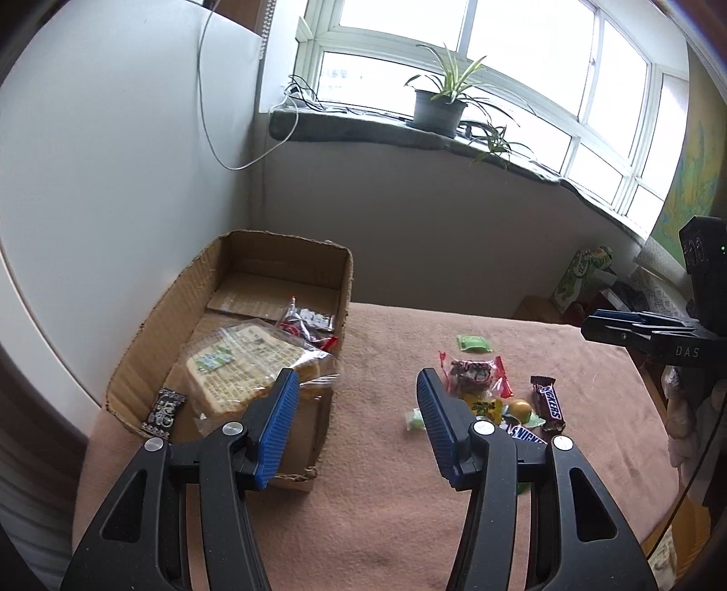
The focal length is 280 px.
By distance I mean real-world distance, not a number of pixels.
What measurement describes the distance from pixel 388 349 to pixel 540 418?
0.635 feet

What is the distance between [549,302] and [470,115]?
1.006 m

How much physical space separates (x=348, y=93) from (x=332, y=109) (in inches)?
18.50

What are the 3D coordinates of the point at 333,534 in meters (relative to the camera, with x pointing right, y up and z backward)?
(-0.018, -0.171, -0.153)

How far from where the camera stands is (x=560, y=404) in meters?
0.275

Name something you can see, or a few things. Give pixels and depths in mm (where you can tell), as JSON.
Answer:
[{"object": "cardboard box", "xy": [155, 318], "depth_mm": 204}, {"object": "black packet", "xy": [166, 407], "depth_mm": 185}, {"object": "potted plant", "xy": [439, 107], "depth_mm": 575}, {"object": "white cabinet", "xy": [91, 182]}, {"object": "bagged bread slice", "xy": [241, 368], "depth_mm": 177}, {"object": "red-wrapped snack", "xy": [305, 323]}]

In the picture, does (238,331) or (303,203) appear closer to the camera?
(238,331)

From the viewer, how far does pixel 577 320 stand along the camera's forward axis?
2.543 ft

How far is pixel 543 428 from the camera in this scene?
242 mm

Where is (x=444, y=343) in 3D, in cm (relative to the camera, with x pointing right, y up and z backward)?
(10.5, -4.9, -32.7)

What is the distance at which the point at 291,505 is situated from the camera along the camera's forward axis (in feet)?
0.545

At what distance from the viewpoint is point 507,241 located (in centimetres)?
77.7

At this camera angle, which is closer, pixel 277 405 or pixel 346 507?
pixel 277 405

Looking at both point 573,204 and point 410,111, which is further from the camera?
point 410,111

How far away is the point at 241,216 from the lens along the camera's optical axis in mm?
626

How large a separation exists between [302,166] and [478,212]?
49.4cm

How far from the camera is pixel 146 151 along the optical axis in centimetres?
21.4

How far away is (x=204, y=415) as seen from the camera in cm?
15.1
